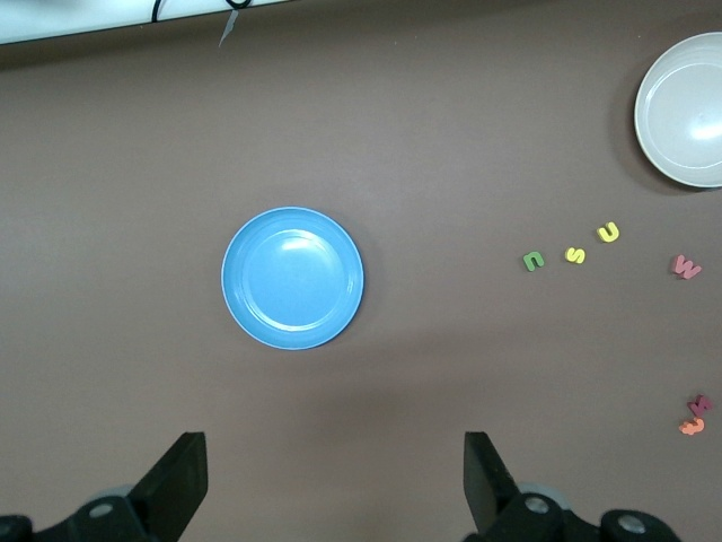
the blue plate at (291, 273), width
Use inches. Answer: 7.7
